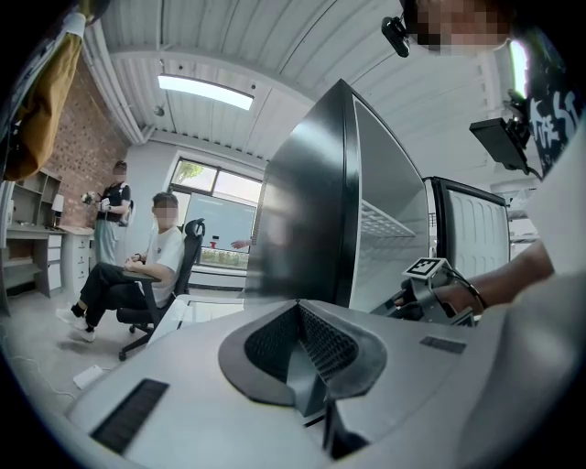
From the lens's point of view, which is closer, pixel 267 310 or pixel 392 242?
pixel 267 310

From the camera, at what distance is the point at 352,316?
0.075 meters

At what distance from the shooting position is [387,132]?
19.7cm

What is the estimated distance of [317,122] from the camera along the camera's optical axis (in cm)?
17.3

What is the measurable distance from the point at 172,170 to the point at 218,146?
3.548 ft

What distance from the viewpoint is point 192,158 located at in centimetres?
239.7

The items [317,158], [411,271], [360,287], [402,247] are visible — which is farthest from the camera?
[360,287]

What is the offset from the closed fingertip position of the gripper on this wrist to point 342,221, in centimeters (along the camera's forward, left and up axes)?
(0.3, -3.3, 6.4)

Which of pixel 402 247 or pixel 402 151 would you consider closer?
pixel 402 151

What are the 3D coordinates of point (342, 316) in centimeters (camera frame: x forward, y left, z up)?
(7.6, -3.0, -5.2)

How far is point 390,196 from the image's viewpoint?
40.5 cm

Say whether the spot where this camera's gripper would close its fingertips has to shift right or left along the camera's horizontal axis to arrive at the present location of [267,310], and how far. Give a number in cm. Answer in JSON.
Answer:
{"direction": "left", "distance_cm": 2.6}

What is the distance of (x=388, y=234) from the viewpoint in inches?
14.74

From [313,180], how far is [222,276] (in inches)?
112.55

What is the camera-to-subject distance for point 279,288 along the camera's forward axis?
0.174 m

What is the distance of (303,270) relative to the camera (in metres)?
0.146

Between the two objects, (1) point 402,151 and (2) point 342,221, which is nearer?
(2) point 342,221

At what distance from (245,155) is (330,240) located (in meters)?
3.310

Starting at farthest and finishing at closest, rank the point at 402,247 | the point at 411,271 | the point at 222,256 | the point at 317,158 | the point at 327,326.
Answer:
the point at 222,256 > the point at 402,247 > the point at 411,271 > the point at 317,158 > the point at 327,326

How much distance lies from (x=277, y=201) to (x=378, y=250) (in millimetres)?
392

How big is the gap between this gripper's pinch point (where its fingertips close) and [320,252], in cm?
4.3

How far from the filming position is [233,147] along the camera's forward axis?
2529mm

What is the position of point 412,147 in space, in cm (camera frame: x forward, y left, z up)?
(165.4, -195.1, 143.6)

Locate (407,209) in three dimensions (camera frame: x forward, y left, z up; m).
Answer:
(0.367, -0.361, 0.077)

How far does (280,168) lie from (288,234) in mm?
162

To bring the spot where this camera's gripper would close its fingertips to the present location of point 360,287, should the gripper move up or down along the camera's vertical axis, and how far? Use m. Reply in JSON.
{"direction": "down", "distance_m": 0.136}

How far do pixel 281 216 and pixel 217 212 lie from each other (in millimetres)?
2486
